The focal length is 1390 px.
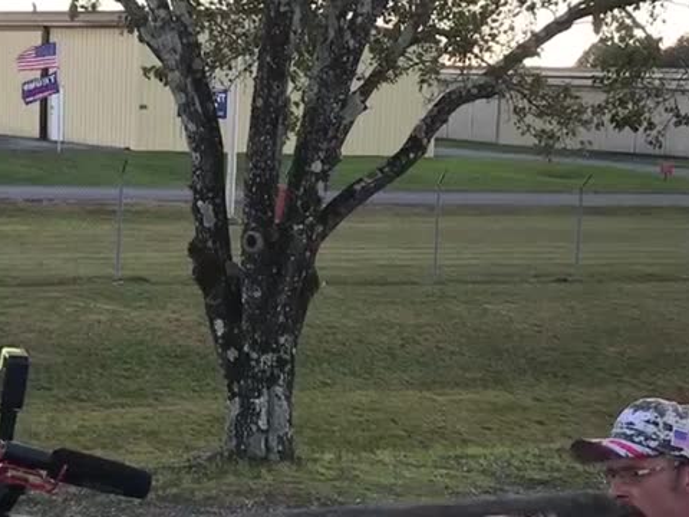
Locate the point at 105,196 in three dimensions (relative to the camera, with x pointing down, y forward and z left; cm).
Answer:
(-135, 2987, 516)

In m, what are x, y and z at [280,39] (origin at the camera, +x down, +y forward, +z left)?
(-1.48, 9.34, 0.43)

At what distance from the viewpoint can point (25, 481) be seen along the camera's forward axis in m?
2.50

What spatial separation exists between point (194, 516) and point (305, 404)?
5.93 meters

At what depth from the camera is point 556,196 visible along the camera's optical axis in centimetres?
3706

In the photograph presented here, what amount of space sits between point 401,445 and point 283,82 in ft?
16.1

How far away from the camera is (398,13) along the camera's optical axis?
11.0m

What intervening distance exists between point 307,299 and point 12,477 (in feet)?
25.4

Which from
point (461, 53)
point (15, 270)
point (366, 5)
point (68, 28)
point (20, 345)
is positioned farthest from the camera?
point (68, 28)

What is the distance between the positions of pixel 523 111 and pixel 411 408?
4361mm

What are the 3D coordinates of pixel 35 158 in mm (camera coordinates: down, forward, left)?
(-2800, 38818, 8682)

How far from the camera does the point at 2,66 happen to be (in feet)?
173

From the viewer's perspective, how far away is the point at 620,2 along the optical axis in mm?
9872

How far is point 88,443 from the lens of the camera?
12.2m

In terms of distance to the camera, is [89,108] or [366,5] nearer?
[366,5]

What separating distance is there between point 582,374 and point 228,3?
23.8ft

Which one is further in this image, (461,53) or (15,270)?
(15,270)

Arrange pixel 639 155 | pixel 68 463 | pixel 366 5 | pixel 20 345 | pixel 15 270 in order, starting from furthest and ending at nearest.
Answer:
pixel 639 155, pixel 15 270, pixel 20 345, pixel 366 5, pixel 68 463

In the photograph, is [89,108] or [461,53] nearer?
[461,53]

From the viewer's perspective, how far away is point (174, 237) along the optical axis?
23627 mm

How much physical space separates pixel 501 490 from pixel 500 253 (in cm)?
1470

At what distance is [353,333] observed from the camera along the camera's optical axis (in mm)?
16346

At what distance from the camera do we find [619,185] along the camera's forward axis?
141 ft
